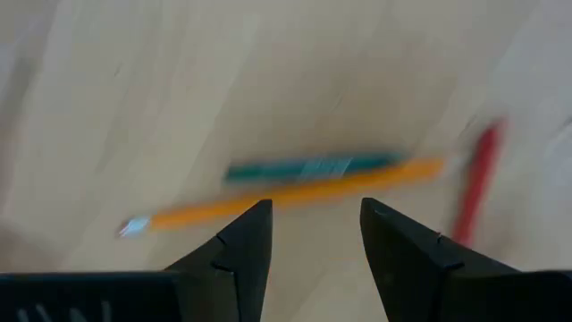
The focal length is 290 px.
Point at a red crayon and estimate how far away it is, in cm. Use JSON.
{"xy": [477, 174], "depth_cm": 14.4}
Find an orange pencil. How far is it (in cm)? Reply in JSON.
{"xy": [287, 193], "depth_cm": 15.6}
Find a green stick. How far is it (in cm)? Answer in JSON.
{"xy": [313, 167], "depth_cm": 15.1}
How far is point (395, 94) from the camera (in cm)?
13.9
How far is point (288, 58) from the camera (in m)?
0.139
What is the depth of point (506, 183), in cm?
14.6
